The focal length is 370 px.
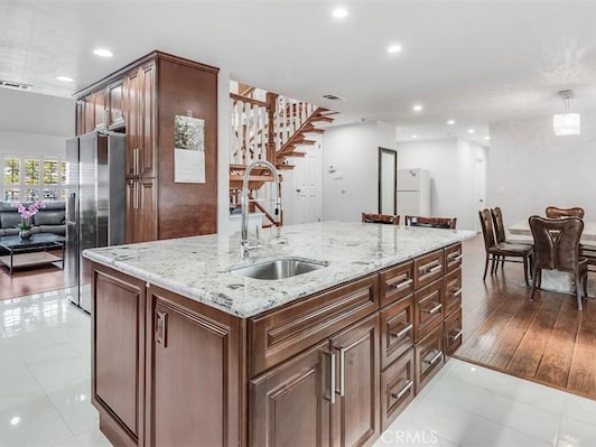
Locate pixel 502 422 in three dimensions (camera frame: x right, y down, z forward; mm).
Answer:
(1120, 1093, 2009)

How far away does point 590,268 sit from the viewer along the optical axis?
5914mm

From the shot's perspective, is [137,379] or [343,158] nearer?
[137,379]

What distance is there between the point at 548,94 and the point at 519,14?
9.23ft

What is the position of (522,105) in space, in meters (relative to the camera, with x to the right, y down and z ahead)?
(3.40, -1.78, 5.56)

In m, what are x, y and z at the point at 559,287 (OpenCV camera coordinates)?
(3.23, 0.79, 4.53)

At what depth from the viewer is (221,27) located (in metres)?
2.92

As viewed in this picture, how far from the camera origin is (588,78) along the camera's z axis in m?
4.23

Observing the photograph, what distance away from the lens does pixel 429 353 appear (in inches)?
88.5

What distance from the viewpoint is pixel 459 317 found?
108 inches

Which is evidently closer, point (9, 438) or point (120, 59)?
point (9, 438)

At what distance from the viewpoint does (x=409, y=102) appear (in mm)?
5486

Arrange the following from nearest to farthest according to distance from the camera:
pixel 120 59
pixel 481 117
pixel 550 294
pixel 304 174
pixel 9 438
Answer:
pixel 9 438
pixel 120 59
pixel 550 294
pixel 481 117
pixel 304 174

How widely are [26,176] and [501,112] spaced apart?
9.89 m

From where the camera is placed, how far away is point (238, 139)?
5.17 m

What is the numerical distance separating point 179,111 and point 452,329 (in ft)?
10.2

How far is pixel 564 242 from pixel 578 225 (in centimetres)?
24

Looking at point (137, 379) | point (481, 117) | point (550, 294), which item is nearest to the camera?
point (137, 379)

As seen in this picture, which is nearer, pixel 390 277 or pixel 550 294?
pixel 390 277

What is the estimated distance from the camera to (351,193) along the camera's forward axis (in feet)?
23.7

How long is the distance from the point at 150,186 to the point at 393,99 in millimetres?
3576

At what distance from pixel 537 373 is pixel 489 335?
0.65 m

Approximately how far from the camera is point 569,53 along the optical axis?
3454 mm
